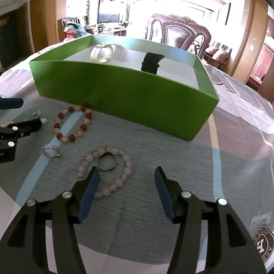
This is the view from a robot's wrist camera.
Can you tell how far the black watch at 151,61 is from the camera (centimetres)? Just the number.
13.5
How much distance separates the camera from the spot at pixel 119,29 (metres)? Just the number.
3.241
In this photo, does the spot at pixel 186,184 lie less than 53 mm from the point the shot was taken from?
no
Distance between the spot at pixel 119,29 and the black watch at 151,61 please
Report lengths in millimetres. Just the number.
4740
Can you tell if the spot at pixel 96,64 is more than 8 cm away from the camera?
yes
